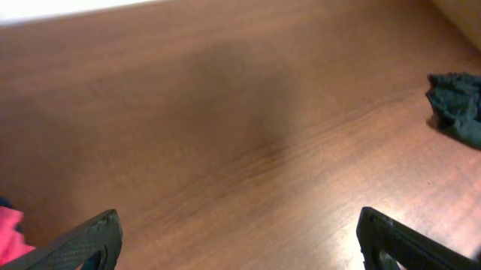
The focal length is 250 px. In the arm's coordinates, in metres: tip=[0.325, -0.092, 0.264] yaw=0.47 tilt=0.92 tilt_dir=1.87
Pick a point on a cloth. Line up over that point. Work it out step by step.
Cloth: at (13, 247)
Going straight down, the gripper lands at: (197, 241)
Offset right in the picture ≈ -0.181 m
Offset up in the picture ≈ -0.010 m
Picture right, in the arm's axes = (cos(yaw), sin(yaw)) = (cos(0.47), sin(0.47)) = (0.892, 0.453)
Picture up, in the arm's axes = (-sin(yaw), cos(yaw)) = (-0.453, 0.892)
Move = offset right × picture right + offset up × picture up = -0.181 × (0.892, 0.453) + (-0.010) × (-0.453, 0.892) = (-0.157, -0.091) m
Goal = tip + move = (0.325, -0.092) + (-0.157, -0.091) = (0.168, -0.183) m
Length of the move = √((-0.157)² + (-0.091)²) = 0.181 m
Lined up before the move (within 0.02 m)? 0.181 ≥ 0.02, so no
